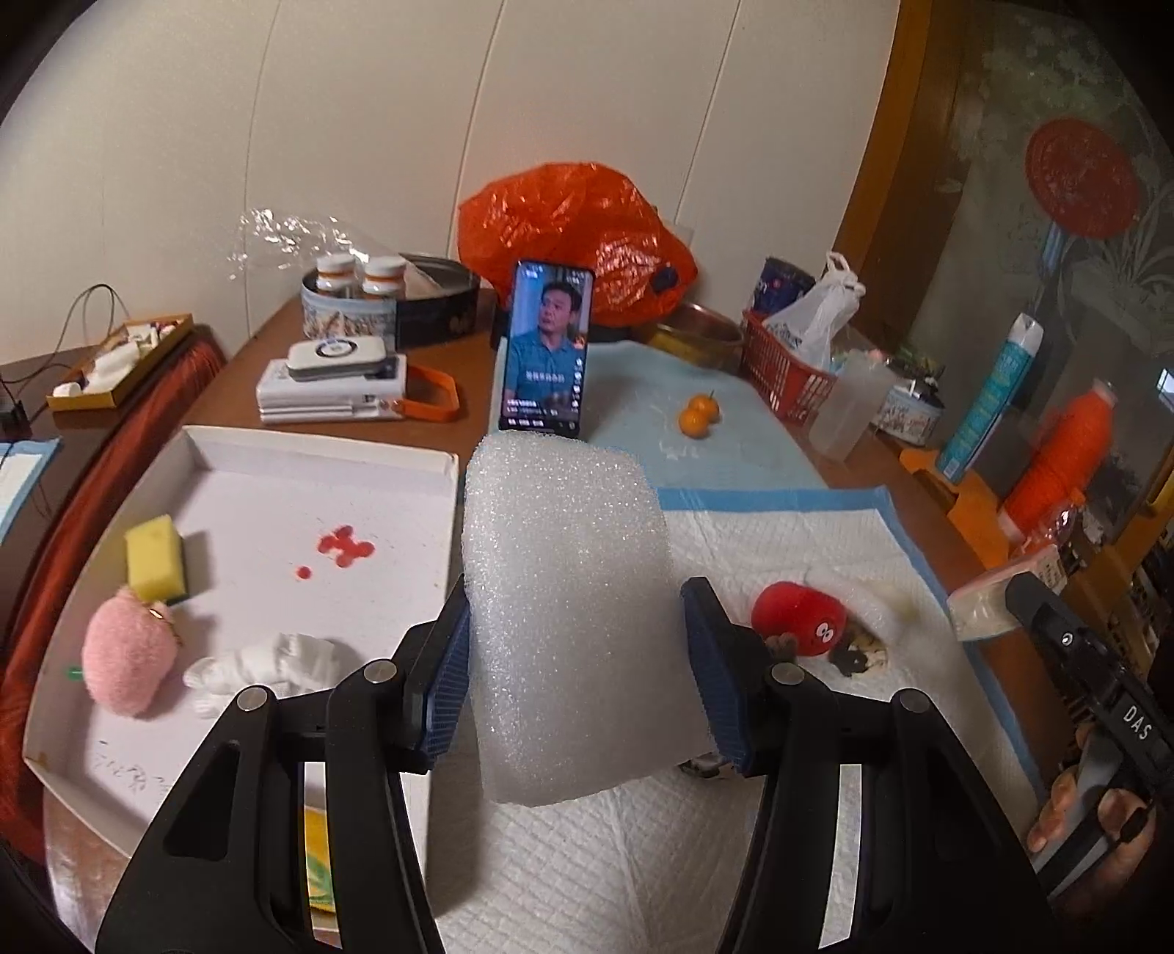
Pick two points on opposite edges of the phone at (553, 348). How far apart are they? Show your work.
True size ≈ 7.3 cm
Endpoints: (507, 344), (587, 352)
Size in the image = √((587 - 507)² + (352 - 344)²) = 80 px
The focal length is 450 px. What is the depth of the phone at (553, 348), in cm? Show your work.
Distance from the camera = focal length × true size / size in the image = 450 × 7.3 / 80 = 41.1 cm
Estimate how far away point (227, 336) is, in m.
0.651
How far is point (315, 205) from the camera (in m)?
0.561
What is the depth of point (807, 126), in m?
0.607
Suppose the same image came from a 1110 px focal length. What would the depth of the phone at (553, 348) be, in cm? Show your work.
Distance from the camera = focal length × true size / size in the image = 1110 × 7.3 / 80 = 101.3 cm
